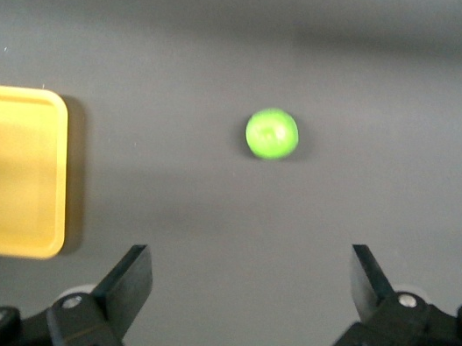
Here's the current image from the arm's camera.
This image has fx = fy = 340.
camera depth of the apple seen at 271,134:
46.3 centimeters
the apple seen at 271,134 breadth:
7.6 centimeters
